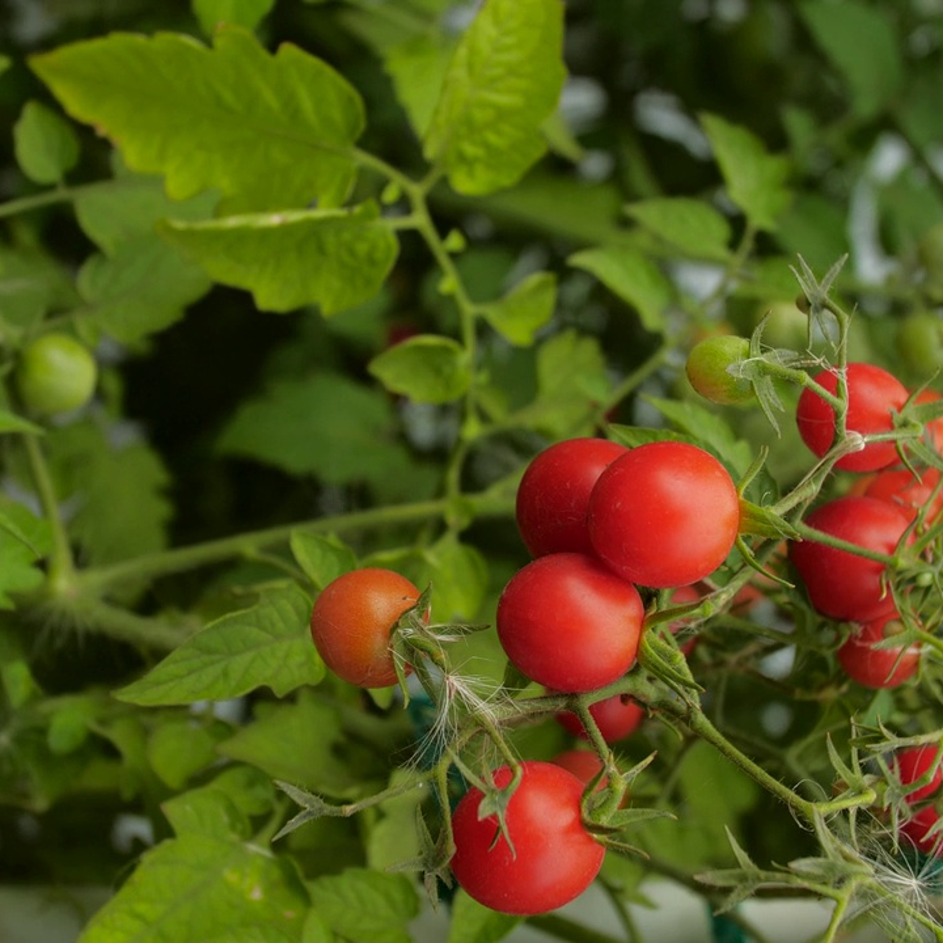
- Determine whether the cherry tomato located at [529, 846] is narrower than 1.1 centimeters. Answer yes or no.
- No
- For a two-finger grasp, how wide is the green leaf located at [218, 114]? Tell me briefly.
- 3.2 centimeters, roughly.
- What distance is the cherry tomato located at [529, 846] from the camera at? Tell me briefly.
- The depth is 29.7 centimeters.
